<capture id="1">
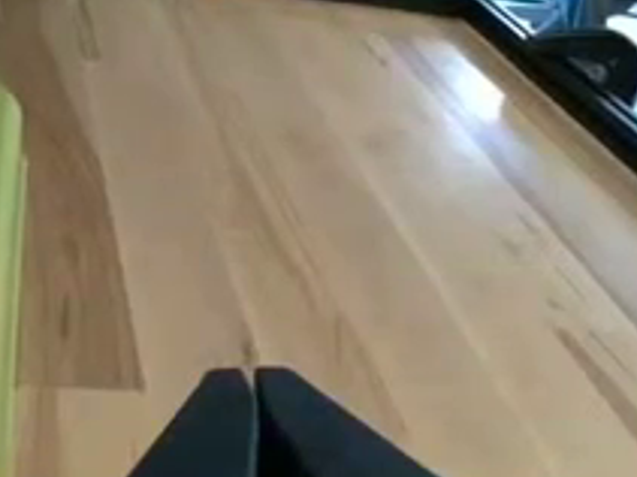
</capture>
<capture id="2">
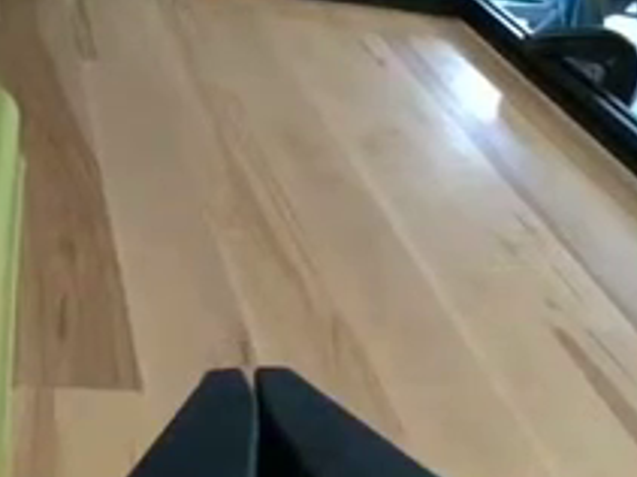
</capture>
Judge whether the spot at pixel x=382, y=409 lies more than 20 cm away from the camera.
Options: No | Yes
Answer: Yes
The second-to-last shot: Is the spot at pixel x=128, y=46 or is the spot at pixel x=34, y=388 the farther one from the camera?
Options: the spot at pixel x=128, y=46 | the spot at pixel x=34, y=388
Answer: the spot at pixel x=128, y=46
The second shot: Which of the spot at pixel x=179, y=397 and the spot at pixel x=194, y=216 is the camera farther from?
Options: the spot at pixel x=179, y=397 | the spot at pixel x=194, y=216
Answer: the spot at pixel x=194, y=216
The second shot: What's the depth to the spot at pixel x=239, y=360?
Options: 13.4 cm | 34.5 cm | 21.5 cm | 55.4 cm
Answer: 34.5 cm
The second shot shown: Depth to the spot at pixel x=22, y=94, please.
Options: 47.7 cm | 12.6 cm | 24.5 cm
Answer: 47.7 cm
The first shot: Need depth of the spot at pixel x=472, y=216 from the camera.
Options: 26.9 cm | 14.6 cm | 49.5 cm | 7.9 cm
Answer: 49.5 cm
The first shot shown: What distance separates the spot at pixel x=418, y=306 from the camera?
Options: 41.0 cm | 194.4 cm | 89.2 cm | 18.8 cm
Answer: 41.0 cm
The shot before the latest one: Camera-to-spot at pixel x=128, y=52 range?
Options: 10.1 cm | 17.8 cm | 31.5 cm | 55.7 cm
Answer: 55.7 cm
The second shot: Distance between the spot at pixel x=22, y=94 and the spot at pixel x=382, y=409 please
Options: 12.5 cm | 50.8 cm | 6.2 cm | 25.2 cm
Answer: 25.2 cm
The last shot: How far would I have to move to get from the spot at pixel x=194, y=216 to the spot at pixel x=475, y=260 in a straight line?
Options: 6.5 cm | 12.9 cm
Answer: 12.9 cm
